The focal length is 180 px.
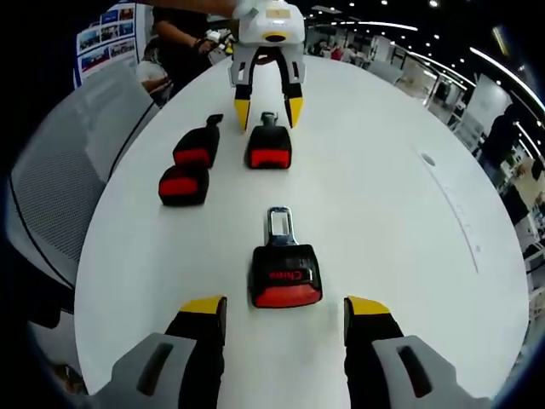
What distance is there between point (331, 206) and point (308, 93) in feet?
1.221

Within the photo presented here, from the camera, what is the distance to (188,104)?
339 millimetres

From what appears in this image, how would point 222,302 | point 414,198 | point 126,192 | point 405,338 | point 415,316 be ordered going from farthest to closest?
1. point 414,198
2. point 126,192
3. point 415,316
4. point 222,302
5. point 405,338

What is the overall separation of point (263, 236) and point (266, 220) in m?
0.018

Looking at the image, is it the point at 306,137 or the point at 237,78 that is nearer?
the point at 237,78

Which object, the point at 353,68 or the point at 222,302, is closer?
the point at 222,302

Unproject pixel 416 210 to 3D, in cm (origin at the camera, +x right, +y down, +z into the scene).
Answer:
(19.3, -0.1, 19.9)

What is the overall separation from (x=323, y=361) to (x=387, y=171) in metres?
0.260

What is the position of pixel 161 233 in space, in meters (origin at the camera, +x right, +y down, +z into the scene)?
(-0.121, 0.023, 0.158)

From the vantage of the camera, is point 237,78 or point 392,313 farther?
point 237,78

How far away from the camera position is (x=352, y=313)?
7.8cm

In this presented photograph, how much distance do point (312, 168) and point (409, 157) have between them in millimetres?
224

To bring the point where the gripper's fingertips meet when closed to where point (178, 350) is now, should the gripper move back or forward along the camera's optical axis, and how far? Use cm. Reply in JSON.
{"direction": "back", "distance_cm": 7.9}

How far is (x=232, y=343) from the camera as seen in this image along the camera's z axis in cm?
11.1

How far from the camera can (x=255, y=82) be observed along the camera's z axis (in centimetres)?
44.1

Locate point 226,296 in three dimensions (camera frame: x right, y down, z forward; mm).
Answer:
(-43, 70, 133)

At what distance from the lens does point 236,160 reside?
0.732 ft

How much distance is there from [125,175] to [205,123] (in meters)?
0.168

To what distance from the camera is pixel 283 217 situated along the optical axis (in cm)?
17.9

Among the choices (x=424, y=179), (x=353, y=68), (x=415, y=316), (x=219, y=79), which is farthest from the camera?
(x=353, y=68)

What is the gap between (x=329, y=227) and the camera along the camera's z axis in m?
0.177

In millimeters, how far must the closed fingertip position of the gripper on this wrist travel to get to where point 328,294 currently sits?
42

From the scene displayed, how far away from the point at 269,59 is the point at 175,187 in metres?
0.232

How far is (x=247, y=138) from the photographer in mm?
253

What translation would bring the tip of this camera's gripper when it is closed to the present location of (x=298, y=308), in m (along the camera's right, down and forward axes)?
(0.012, 0.017, 0.006)

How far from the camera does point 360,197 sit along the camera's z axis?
202mm

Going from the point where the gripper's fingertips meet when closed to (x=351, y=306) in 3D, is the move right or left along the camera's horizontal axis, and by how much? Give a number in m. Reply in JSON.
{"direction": "right", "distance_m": 0.036}
